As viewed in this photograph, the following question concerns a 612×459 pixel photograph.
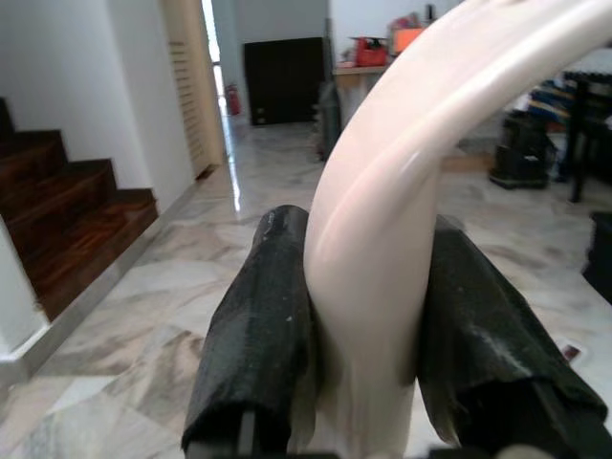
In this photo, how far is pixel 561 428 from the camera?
0.210ft

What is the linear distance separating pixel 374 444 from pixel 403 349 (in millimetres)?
26

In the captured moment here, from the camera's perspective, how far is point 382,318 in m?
0.061

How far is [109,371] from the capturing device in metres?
1.148

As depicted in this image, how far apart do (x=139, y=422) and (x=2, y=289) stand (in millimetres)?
536

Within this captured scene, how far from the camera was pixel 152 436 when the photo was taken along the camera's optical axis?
945 millimetres

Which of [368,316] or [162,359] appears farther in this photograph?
[162,359]

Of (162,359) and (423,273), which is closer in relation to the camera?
(423,273)

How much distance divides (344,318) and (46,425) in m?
1.256

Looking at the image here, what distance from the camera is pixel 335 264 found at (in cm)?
5.8

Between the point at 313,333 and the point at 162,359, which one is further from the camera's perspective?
the point at 162,359

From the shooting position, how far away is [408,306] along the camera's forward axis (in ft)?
0.200

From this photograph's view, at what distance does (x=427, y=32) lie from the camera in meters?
0.073

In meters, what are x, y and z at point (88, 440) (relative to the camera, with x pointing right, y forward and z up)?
(-0.537, 0.947, -0.527)

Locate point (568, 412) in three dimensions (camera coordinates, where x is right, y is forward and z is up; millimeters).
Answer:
(43, 64, -31)

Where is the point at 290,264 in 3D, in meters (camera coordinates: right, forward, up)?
(-0.003, 0.067, -0.007)

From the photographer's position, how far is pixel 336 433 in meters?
0.076

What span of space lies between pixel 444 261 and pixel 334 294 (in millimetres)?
21

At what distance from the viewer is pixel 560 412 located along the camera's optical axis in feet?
0.211
